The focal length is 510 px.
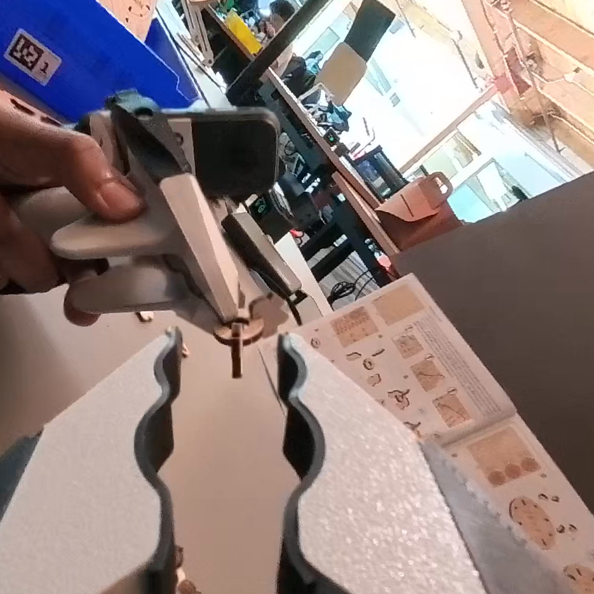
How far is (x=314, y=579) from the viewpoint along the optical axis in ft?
0.214

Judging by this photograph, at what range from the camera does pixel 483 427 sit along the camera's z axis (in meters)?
0.410

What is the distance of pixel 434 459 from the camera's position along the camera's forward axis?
0.091 metres

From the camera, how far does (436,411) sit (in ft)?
1.403

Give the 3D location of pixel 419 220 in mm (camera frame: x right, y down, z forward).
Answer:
(522, -301, 2443)

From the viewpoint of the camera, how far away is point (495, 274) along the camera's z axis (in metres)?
0.524

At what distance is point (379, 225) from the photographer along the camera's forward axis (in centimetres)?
239.6

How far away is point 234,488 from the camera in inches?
12.83

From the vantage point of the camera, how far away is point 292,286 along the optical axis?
674 millimetres

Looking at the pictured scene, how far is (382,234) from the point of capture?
2.321m
